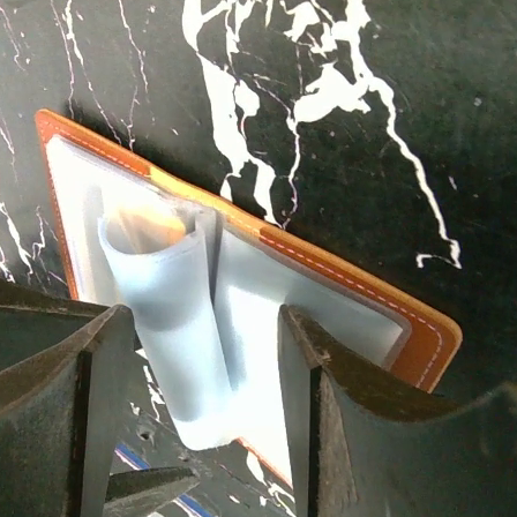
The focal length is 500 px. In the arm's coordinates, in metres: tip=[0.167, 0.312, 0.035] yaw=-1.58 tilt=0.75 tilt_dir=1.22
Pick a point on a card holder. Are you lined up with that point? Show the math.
Card holder: pixel (269, 272)
Where the gripper would land if lowered vertically: (234, 289)
Offset right in the image ≈ 0.012 m
Offset up in the image ≈ 0.012 m
Image right, in the arm's axes = (cos(yaw), sin(yaw)) = (cos(-1.58), sin(-1.58)) = (-0.009, -1.000)
Image up, in the arm's axes = (-sin(yaw), cos(yaw)) = (1.000, -0.009)
Move = offset right × image right + offset up × image up = 0.012 × (-0.009, -1.000) + 0.012 × (1.000, -0.009) = (0.012, -0.012) m
Target = tip + move = (0.167, 0.312) + (0.012, -0.012) = (0.179, 0.300) m
Distance to move = √(0.012² + (-0.012)²) = 0.017 m
Lined up (within 0.02 m)? 0.017 < 0.02, so yes
